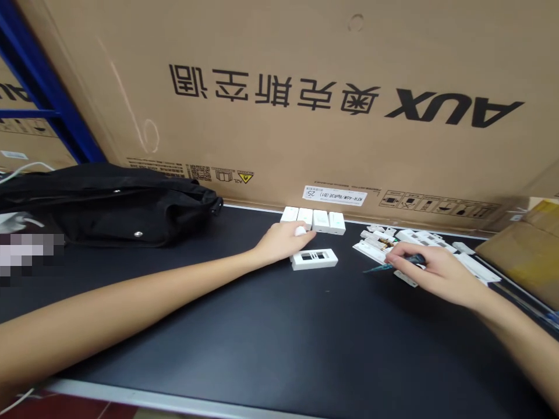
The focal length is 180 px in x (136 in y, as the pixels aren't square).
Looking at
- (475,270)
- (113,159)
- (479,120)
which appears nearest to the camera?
(479,120)

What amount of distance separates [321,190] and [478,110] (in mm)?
303

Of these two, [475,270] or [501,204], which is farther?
[501,204]

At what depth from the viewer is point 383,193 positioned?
0.402 m

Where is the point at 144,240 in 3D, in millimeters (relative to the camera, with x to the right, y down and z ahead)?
(-230, 71, 336)

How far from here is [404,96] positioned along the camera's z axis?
283 millimetres

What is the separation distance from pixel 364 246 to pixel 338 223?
0.082 metres

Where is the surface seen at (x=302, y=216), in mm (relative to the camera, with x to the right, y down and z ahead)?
(54, 22, 426)

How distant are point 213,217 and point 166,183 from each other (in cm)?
13.1

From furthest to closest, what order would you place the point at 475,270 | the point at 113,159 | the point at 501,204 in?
the point at 113,159 → the point at 501,204 → the point at 475,270

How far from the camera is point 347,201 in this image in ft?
1.411

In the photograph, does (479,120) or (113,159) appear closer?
(479,120)

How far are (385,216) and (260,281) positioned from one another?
13.79 inches

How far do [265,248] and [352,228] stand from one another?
0.788ft

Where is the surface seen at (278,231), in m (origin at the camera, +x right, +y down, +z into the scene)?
(-0.001, 0.051, 0.323)

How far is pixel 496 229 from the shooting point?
1.378ft

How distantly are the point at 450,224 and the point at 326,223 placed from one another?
1.042 feet

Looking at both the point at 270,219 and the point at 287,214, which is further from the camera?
the point at 270,219

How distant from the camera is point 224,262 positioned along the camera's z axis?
0.850 ft

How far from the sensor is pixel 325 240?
385 mm

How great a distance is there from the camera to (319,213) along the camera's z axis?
44.4 cm

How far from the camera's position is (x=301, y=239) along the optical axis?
1.028 ft

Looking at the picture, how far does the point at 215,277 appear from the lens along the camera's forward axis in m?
0.247
